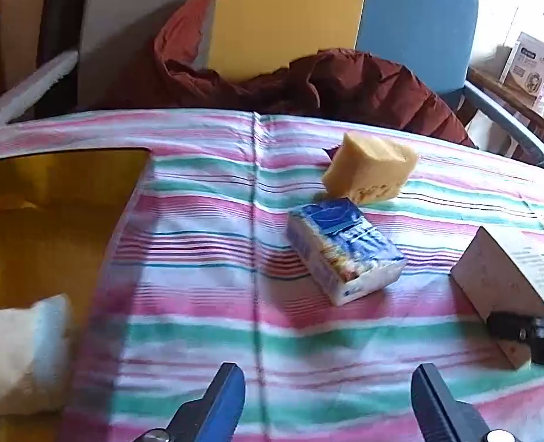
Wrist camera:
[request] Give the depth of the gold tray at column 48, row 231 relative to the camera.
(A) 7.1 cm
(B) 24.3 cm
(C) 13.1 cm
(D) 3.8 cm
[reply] B
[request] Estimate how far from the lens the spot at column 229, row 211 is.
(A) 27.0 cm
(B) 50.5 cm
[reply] A
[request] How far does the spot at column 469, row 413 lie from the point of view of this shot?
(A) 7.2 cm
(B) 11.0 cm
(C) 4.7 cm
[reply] A
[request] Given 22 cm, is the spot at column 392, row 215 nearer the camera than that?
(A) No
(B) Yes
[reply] A
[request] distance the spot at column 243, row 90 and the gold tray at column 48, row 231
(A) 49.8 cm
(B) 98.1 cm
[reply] A
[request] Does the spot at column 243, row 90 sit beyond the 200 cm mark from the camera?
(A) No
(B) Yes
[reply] A
